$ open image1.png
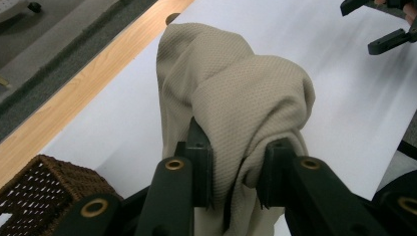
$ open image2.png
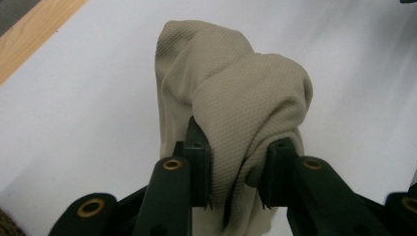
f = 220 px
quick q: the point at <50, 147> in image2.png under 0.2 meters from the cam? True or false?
false

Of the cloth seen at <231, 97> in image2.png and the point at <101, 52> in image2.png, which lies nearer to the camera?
That's the cloth seen at <231, 97> in image2.png.

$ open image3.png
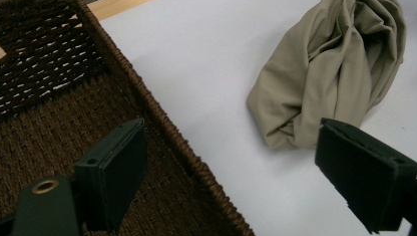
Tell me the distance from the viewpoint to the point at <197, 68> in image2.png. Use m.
Maybe 0.09 meters.

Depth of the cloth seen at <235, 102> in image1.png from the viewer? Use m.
Close to 0.08 meters.

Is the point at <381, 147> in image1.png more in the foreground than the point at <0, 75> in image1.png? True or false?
true

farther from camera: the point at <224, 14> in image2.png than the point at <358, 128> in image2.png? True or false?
true

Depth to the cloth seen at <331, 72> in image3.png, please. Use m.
0.22 meters, roughly.

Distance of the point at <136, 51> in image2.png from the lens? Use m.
About 0.31 meters.

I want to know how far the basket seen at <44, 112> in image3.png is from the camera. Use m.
Roughly 0.27 meters.

